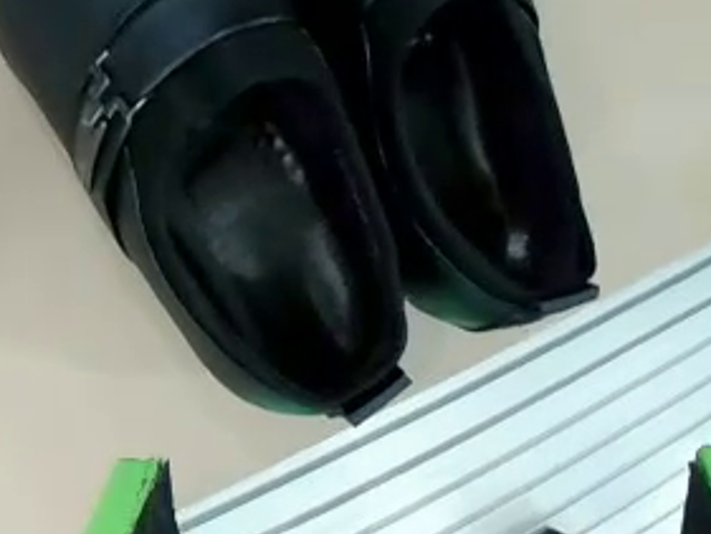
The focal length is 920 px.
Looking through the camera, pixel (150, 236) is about 25.7 centimetres away.
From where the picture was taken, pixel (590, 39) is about 38.7 centimetres away.
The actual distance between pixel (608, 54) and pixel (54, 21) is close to 24.5 centimetres.
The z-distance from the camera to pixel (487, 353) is 39.6 centimetres.
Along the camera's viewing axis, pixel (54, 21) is 25.8 centimetres out.
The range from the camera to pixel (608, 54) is 39.2 centimetres.
